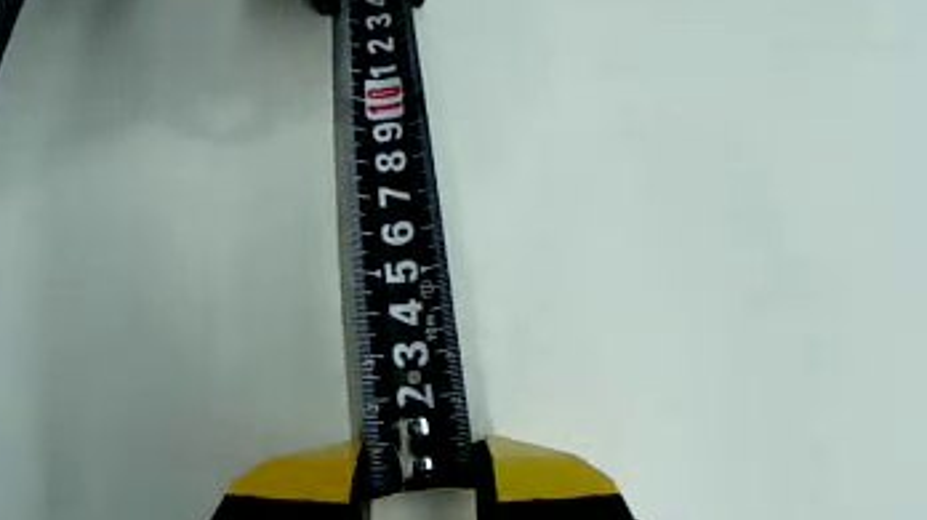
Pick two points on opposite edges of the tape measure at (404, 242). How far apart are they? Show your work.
True size ≈ 2.3 cm
Opposite edges: (348, 247), (443, 240)
Size in the image = √((443 − 348)² + (247 − 240)²) = 95 px
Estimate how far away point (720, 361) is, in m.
0.129
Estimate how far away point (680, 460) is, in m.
0.119
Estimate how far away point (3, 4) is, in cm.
21.5
